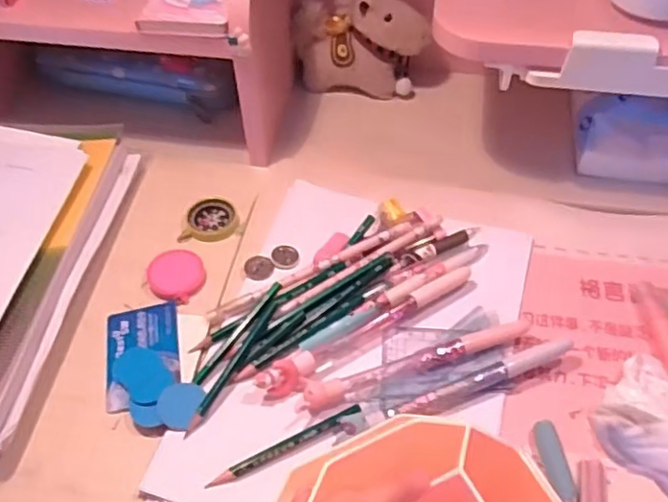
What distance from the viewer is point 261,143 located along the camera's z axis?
588 millimetres

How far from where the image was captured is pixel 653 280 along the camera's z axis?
0.500 meters

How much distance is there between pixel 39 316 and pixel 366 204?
0.930ft

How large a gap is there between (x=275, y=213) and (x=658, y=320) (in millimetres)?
318

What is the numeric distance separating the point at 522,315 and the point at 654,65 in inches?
7.86

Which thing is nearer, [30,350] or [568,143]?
[30,350]

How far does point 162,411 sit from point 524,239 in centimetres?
31.7

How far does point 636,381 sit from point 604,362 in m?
0.025

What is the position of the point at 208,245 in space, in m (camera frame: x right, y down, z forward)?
(-0.107, -0.003, 0.535)

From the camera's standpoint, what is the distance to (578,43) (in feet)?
1.543

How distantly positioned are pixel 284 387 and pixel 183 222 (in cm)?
19.6

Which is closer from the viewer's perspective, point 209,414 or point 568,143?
point 209,414

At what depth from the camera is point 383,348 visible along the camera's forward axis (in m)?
0.465

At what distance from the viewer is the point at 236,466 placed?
401 millimetres

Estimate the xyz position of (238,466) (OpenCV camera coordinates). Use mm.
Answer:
(-63, 141, 401)

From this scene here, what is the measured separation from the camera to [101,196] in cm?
53.5

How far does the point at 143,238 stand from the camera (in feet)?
1.825

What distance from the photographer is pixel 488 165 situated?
0.608m

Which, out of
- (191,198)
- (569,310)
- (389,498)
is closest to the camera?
(389,498)

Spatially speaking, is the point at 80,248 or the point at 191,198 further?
the point at 191,198

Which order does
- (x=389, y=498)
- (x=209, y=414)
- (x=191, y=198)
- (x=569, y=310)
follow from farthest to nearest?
1. (x=191, y=198)
2. (x=569, y=310)
3. (x=209, y=414)
4. (x=389, y=498)

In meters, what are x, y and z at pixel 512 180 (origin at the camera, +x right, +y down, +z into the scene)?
(0.163, -0.062, 0.593)

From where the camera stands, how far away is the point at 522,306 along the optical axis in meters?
0.493
